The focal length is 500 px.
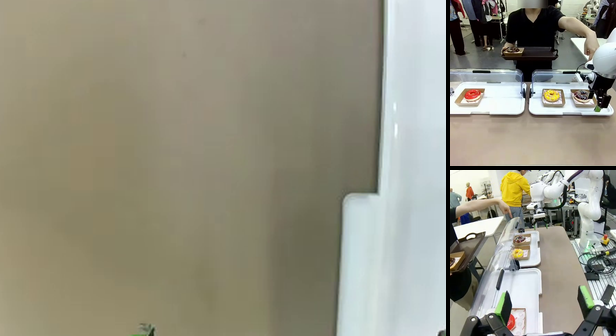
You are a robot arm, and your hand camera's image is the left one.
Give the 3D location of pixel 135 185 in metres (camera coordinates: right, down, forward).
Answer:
(-0.045, 0.008, 0.252)

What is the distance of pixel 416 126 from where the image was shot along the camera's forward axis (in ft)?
0.713

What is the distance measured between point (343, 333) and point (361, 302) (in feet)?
0.063

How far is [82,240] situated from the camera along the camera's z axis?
263 millimetres

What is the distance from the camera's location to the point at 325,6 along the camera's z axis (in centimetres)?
22.0

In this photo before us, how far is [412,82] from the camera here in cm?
21.4

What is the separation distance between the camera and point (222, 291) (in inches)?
10.13

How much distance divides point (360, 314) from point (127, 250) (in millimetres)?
124

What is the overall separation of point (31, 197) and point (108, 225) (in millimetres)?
48

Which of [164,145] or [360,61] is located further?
[164,145]

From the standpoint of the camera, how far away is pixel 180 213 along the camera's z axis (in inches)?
9.90

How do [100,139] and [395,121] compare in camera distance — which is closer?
[395,121]

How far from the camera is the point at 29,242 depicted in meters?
0.269

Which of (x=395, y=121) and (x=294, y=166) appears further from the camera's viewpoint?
(x=294, y=166)

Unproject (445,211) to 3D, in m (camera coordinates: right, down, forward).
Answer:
(0.106, 0.019, 0.224)

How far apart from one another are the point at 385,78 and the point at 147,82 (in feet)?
0.365

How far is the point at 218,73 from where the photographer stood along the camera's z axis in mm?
234

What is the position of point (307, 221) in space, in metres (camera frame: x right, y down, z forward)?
(0.041, 0.026, 0.242)

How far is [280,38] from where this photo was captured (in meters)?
0.227

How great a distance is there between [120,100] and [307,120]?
9.1cm

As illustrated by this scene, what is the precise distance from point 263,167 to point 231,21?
7.1 cm
